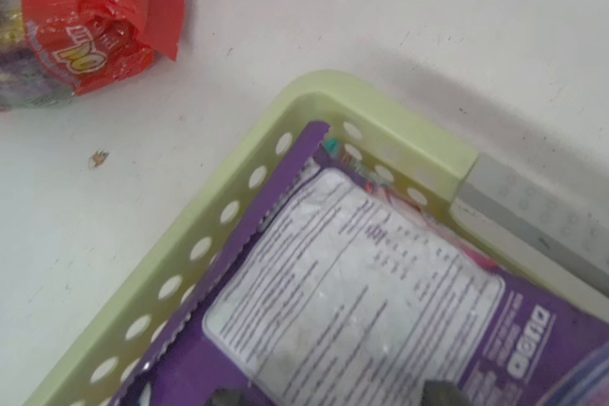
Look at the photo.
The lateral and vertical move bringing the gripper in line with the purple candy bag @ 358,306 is 0.6in to the right and 0.0in up.
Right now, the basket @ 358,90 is 3.6in from the gripper tips.
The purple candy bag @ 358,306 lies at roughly 4.6in from the camera.
